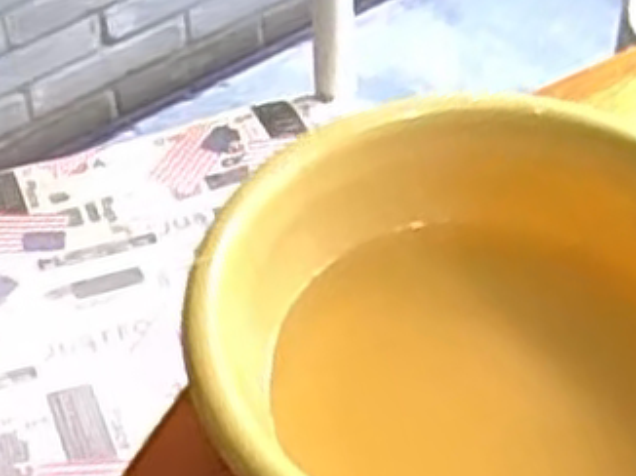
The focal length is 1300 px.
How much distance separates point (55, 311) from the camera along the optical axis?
106.6 cm

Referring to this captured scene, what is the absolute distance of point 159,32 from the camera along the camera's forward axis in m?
1.83

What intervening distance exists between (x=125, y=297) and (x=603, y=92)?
1.503 ft

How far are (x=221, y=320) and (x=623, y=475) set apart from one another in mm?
204

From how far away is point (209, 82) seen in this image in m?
1.92

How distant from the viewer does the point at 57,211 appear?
3.806 feet

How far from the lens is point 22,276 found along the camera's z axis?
1097 millimetres

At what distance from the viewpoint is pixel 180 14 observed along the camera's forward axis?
1.83m

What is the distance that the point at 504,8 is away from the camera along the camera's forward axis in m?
2.11

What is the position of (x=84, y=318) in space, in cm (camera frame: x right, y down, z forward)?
(-18.9, 6.6, 105.6)

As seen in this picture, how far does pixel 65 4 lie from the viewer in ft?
5.53

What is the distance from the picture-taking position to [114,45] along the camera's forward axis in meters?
1.78

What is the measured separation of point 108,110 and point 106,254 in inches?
29.43

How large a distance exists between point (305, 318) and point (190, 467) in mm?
94

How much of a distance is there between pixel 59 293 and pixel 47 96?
0.72 meters

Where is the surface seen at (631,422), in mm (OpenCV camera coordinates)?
(143, 84, 593)

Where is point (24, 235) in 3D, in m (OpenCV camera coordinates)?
(-0.256, -0.002, 1.142)
